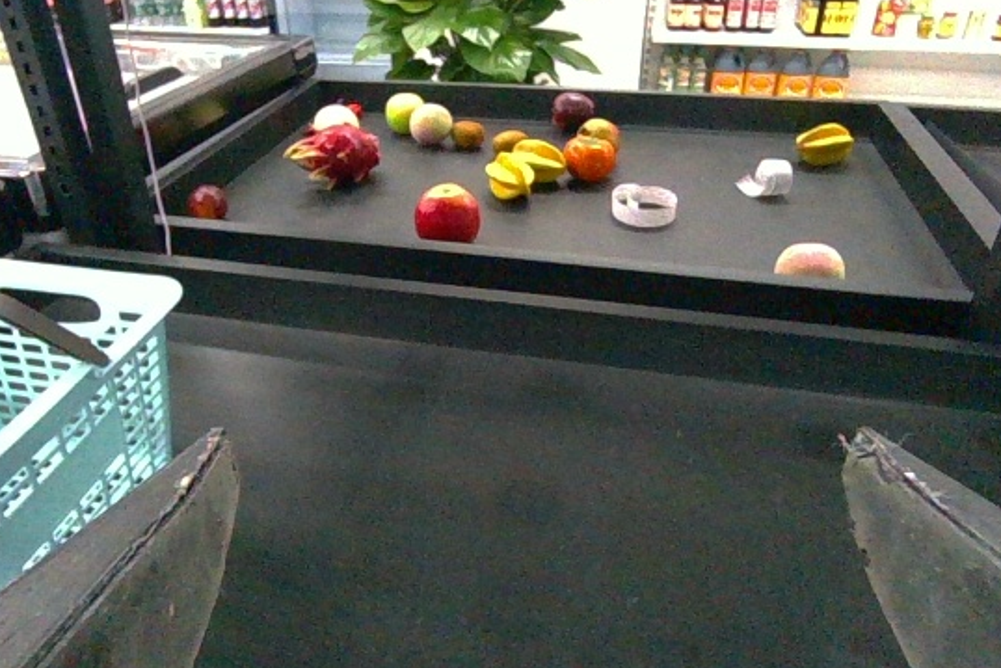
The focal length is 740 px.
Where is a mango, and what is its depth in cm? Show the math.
Location: (825, 146)
Endpoints: (795, 146), (853, 146)
Span in pixels = 853 - 795 = 58 px
Physical span ≈ 9.7 cm
Distance from the camera = focal length * physical span / span in pixels = 740 * 9.7 / 58 = 123.8 cm
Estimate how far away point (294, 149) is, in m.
1.257
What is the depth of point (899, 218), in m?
1.128
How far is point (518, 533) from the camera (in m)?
0.626
